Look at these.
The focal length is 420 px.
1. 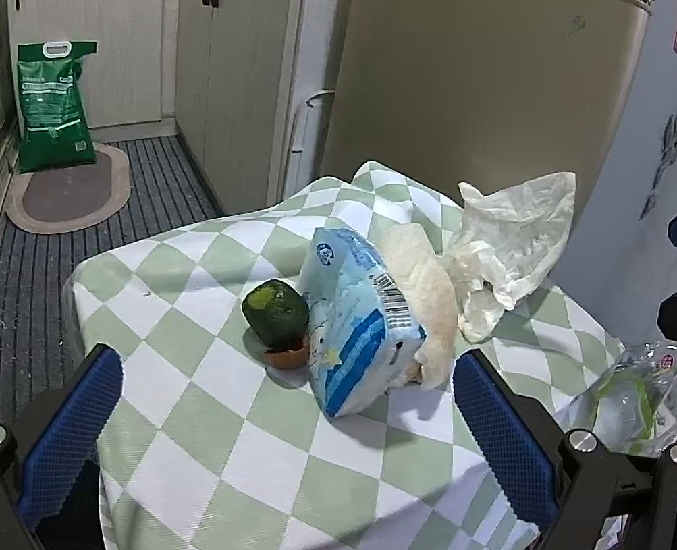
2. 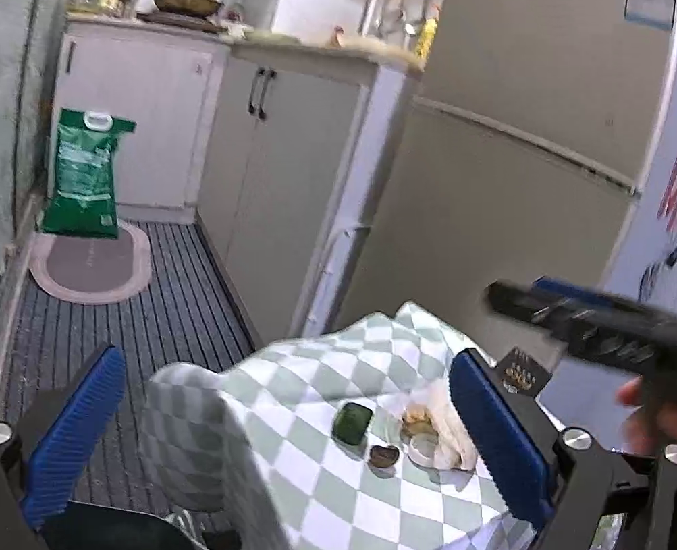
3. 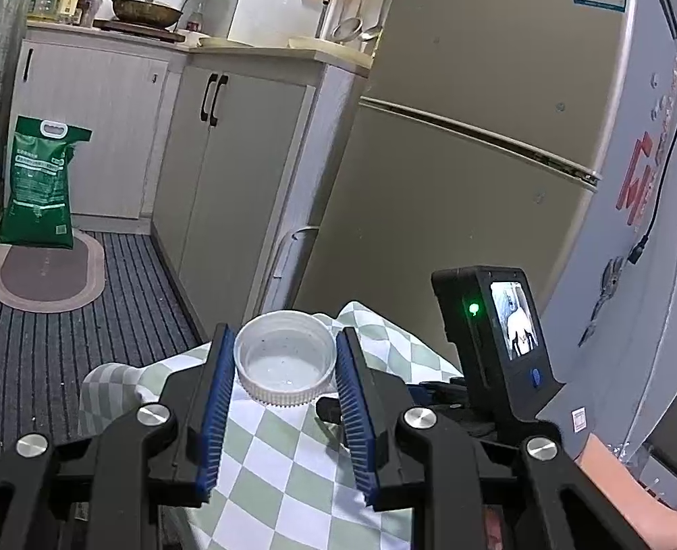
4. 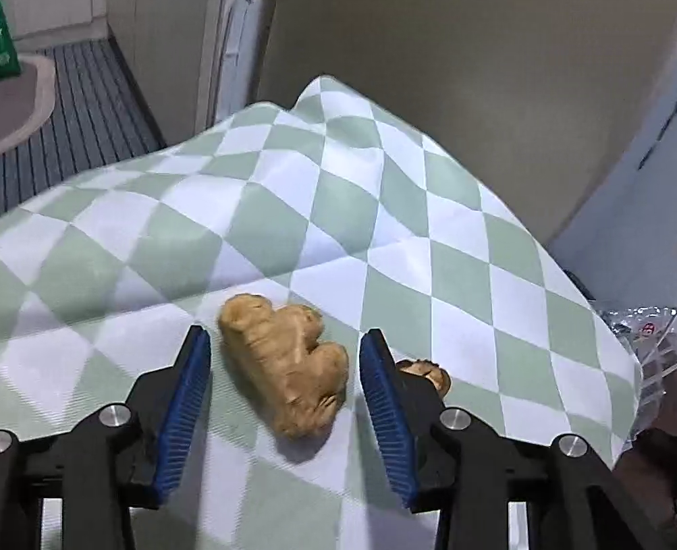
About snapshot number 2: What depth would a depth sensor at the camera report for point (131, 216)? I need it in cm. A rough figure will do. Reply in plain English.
Maybe 140 centimeters.
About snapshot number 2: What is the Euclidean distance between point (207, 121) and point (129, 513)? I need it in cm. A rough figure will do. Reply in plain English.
Approximately 133 centimeters.
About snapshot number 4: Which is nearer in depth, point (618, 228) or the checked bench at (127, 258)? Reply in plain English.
The checked bench at (127, 258) is nearer.
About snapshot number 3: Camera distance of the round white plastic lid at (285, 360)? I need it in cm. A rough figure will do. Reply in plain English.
The round white plastic lid at (285, 360) sits about 12 centimeters away.
